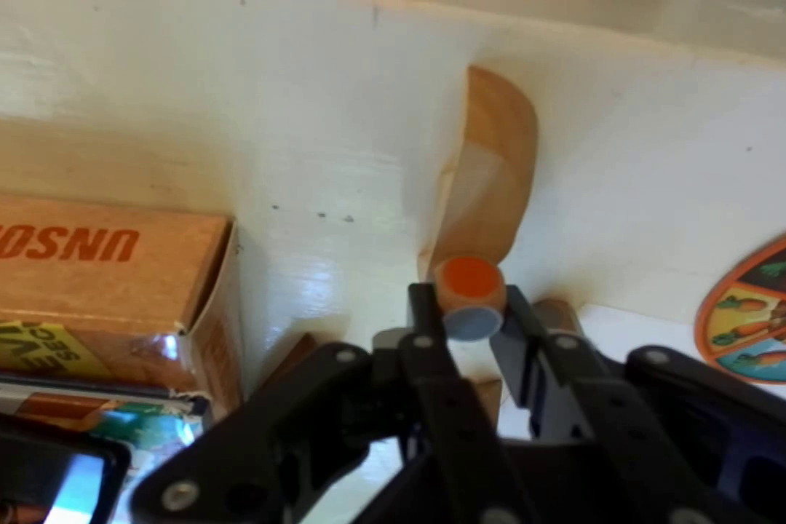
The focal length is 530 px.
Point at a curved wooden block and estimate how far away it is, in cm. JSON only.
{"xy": [495, 167], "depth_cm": 13.9}
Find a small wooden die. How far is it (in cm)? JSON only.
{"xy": [471, 277], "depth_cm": 15.1}
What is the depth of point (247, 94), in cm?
15.3
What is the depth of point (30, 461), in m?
0.17
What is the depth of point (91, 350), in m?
0.15
